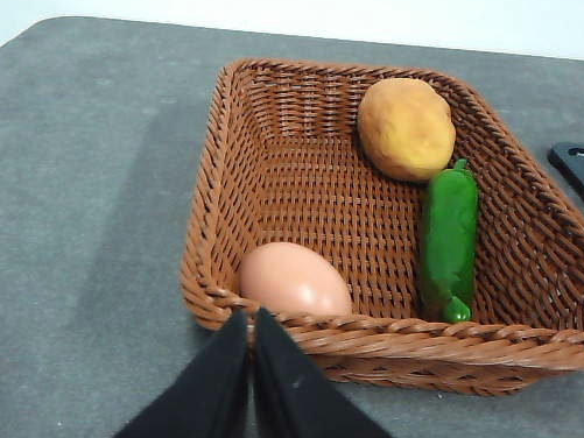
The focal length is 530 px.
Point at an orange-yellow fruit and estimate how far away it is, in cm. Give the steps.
Position in the image: (406, 129)
Endpoints: (358, 130), (455, 130)
Span in the image = 455 - 358 = 97 px
True span ≈ 6.7 cm
Distance = focal length · true span / span in the image = 530 · 6.7 / 97 = 36.6 cm
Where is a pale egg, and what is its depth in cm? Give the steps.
Position in the image: (295, 282)
Endpoints: (240, 277), (345, 281)
Span in the image = √((345 - 240)² + (281 - 277)²) = 105 px
True span ≈ 4.9 cm
Distance = focal length · true span / span in the image = 530 · 4.9 / 105 = 24.7 cm
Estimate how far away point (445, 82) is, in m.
0.417
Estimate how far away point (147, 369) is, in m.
0.248
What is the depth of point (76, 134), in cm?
43.0
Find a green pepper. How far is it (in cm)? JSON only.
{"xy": [449, 242], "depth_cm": 28.7}
